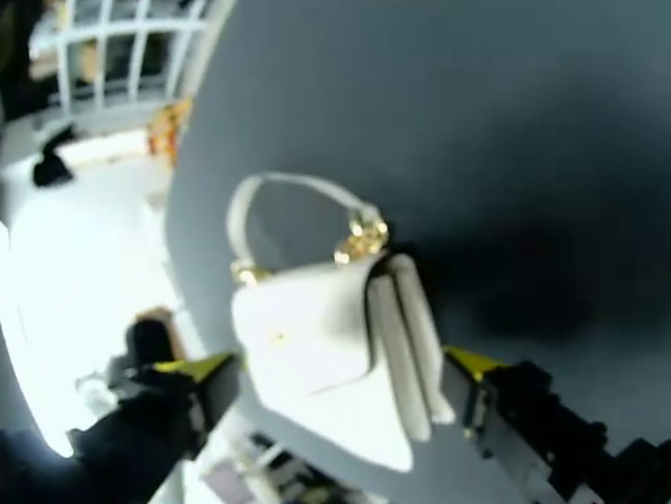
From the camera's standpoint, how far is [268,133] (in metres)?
0.23

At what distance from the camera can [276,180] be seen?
241 mm

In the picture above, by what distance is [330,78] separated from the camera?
0.544 feet

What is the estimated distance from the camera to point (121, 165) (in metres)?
2.26

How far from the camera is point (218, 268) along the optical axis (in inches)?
17.02

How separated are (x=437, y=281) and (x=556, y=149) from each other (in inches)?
3.80

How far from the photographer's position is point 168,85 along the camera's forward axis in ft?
8.34

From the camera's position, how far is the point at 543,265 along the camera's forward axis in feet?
0.34

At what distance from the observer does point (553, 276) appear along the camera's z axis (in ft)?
0.33

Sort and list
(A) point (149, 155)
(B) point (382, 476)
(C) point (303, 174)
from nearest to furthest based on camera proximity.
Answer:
(C) point (303, 174)
(B) point (382, 476)
(A) point (149, 155)

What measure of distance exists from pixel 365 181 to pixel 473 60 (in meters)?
0.10

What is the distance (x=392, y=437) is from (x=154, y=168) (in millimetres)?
3348

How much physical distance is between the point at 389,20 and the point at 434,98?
0.06 metres

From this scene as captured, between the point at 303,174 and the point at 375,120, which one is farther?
the point at 303,174

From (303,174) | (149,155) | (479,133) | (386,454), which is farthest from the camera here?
(149,155)

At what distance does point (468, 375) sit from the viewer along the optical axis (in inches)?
3.15

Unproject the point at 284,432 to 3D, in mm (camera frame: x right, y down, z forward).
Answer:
(-102, 357, 469)

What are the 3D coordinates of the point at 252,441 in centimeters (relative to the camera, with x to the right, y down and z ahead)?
(-82.8, 188.7, 225.0)

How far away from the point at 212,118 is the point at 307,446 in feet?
1.75

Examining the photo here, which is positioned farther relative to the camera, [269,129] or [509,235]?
[269,129]

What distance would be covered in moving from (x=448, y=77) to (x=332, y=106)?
0.276ft

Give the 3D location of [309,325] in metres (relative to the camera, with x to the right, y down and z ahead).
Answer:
(-0.016, 0.044, 0.165)

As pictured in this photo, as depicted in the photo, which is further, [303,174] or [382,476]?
[382,476]
